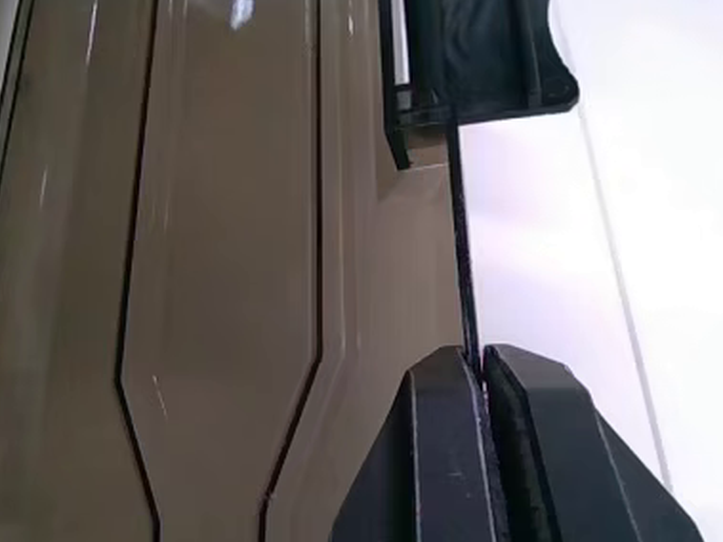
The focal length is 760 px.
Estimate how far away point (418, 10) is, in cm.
12.6
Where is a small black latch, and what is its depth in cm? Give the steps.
Position in the image: (485, 63)
Edges: (380, 36), (547, 7)
Span in pixels = sqrt((547 - 380)^2 + (36 - 7)^2) = 169 px
True span: about 2.9 cm
Distance from the camera = focal length * true span / span in pixels = 760 * 2.9 / 169 = 13.0 cm
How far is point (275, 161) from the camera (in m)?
0.146
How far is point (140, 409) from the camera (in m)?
0.130
